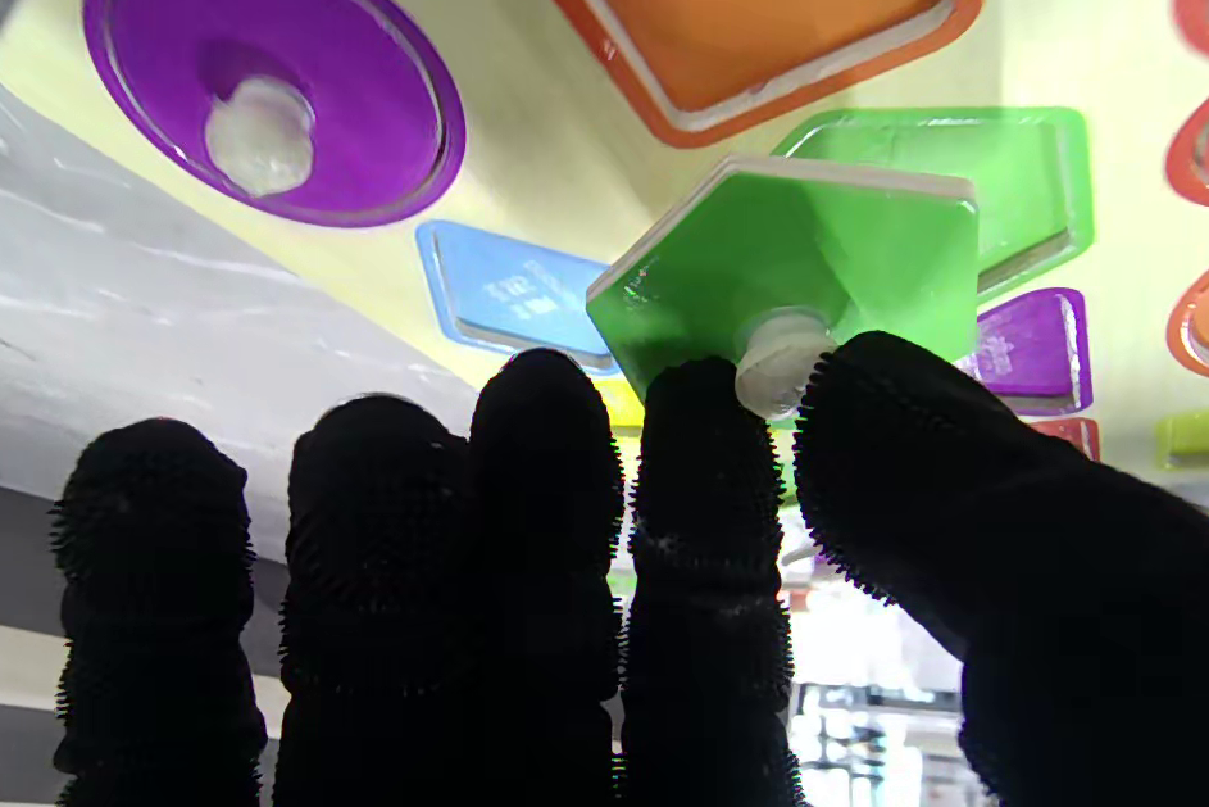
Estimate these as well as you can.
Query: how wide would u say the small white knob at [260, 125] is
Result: 0.5 inches
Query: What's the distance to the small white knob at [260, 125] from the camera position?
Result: 3.5 inches
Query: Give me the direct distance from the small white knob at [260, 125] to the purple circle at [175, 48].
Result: 0.6 inches
